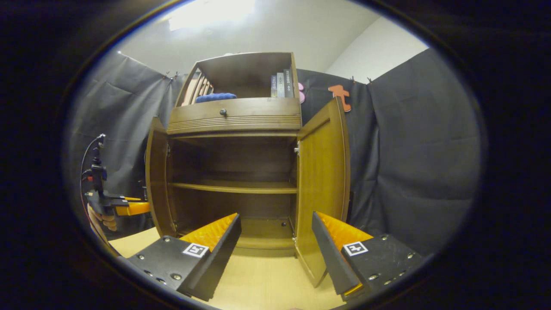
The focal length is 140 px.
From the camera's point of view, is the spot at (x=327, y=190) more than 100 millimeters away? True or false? True
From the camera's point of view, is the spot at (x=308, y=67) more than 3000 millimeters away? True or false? False
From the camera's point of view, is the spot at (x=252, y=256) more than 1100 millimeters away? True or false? False
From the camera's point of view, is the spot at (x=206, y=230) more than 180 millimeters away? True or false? False
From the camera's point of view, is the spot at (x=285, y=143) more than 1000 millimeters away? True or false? False
